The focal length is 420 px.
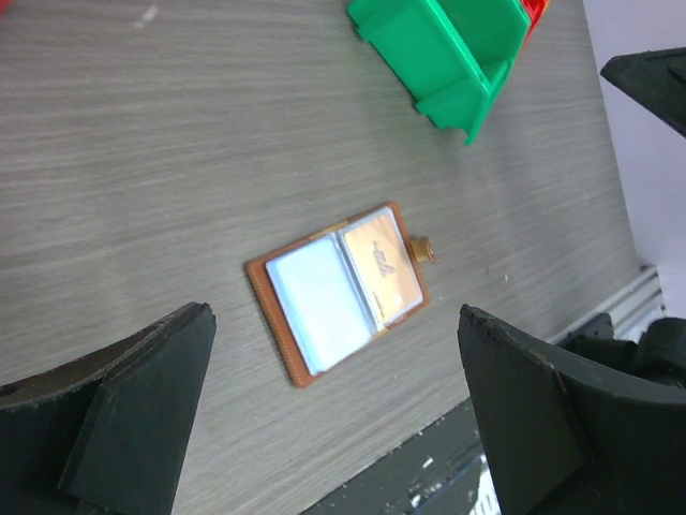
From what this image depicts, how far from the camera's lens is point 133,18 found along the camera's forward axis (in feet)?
0.913

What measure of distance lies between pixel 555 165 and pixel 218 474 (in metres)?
0.540

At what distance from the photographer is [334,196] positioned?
35.7 cm

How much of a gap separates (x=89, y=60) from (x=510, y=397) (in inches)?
11.85

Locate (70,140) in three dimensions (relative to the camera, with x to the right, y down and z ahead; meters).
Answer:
(-0.166, -0.072, 0.252)

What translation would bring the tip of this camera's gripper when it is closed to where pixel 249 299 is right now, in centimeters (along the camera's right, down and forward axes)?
(-6.6, 1.1, 15.8)

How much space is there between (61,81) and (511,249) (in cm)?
45.0

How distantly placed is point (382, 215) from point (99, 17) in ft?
0.811

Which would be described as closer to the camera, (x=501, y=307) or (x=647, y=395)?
(x=647, y=395)

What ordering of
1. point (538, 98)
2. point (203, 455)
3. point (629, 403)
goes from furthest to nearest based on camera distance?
point (538, 98) → point (203, 455) → point (629, 403)

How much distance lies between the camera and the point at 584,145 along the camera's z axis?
0.617 m

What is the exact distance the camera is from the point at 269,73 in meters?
0.332

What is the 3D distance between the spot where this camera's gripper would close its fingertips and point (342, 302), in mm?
194

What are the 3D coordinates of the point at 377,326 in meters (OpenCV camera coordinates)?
(0.029, 0.057, 0.362)

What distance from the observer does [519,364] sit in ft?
0.320

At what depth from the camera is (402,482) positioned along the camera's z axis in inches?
14.64

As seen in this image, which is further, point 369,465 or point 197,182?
point 369,465

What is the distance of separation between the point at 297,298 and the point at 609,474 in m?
0.266

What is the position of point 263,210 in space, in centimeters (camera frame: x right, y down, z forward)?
(-6.1, -3.7, 31.9)

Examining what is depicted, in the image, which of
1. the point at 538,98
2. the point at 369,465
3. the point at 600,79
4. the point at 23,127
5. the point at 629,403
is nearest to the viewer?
the point at 629,403

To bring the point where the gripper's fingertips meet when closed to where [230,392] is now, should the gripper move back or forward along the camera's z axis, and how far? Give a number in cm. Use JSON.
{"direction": "forward", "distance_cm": 14.4}

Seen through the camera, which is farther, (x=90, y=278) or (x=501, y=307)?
(x=501, y=307)

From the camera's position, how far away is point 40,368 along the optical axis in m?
0.234

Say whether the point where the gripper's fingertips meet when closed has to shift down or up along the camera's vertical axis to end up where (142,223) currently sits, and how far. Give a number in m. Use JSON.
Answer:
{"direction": "up", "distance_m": 0.042}

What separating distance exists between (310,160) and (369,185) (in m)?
0.062

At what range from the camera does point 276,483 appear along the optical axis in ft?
1.004

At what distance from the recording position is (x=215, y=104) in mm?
306
